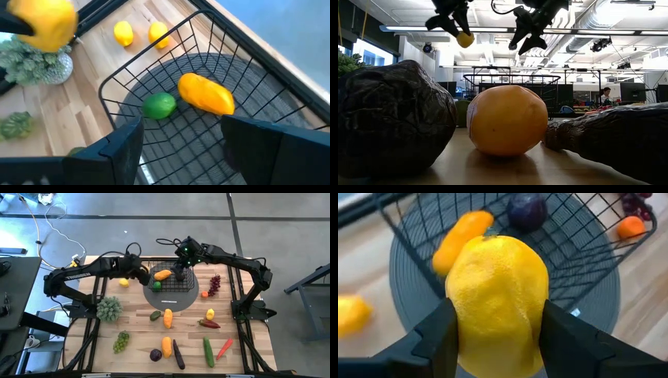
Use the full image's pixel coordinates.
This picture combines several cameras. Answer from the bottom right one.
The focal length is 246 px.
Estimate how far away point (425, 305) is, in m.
0.344
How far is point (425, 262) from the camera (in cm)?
36.4
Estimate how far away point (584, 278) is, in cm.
40.3
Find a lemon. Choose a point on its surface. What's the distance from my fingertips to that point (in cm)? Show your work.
Where the fingertips would meet: pixel (502, 311), depth ≈ 11.0 cm
Lemon: pixel (497, 308), depth ≈ 9.0 cm
Forward = object depth - fingertip depth = 9.0 - 11.0 = -2.0 cm
Right of the fingertips ≈ -0.4 cm
Down from the fingertips ≈ -0.5 cm
Total distance = √(forward² + right² + down²) = √((-2.0)² + (-0.4)² + (-0.5)²) = 2.1 cm
